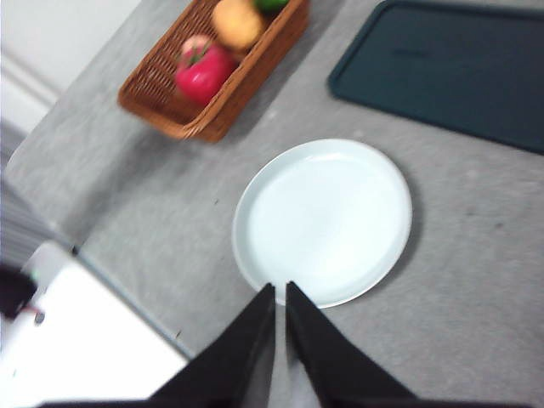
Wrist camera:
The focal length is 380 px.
> Is the separation between the red tomato and the tool tip below 40 in?
yes
> Which is closer to your fingertips, the brown wicker basket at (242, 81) or the white plate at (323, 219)? Answer in a sentence.
It would be the white plate.
> how far is the dark flat tray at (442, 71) off the gripper centerline, left or right? No need to be exact. Tell me briefly.
Something like 7 in to the right.
> How far is the dark flat tray beyond where the jaws currently end, along the gripper axis? No need to be exact. Tell me briefly.
Approx. 13 in.
